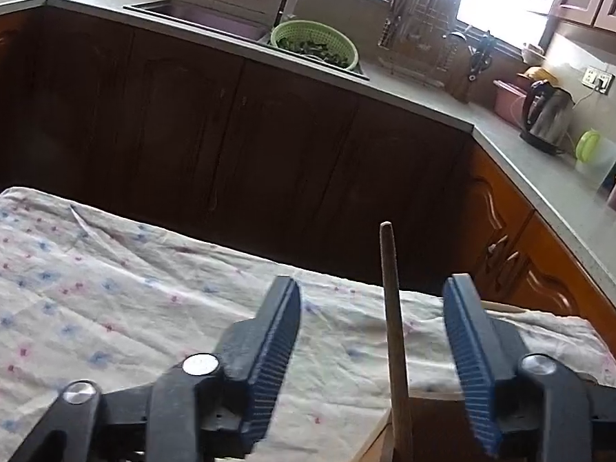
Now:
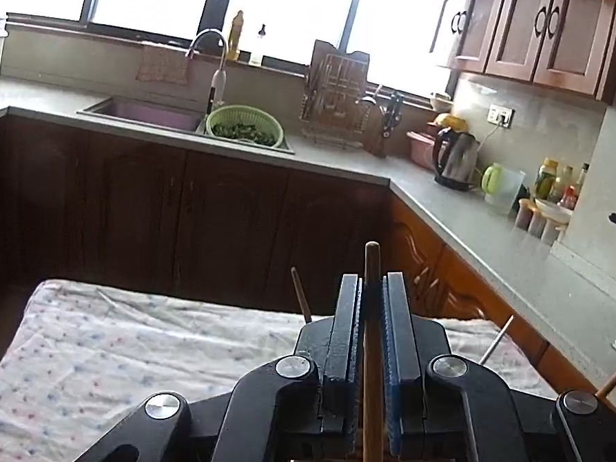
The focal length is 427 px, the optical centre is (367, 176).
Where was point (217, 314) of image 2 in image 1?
[234, 264]
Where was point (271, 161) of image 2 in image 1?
[342, 83]
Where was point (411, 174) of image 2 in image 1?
[495, 126]
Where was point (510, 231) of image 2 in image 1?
[600, 209]
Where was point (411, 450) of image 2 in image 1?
on the gripper
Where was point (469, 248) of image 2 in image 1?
[566, 221]
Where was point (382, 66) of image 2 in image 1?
[473, 6]
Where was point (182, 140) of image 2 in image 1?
[241, 47]
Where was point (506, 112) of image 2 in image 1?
[604, 77]
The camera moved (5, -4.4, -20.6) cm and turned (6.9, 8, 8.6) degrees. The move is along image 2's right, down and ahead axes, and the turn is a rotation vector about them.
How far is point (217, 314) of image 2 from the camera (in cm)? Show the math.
In image 1: (234, 264)
Lens distortion: too large to triangulate
Depth by eye ~ 58.1 cm
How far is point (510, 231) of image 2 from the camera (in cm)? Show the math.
In image 1: (600, 209)
Lens distortion: too large to triangulate
Depth by eye ~ 128.4 cm
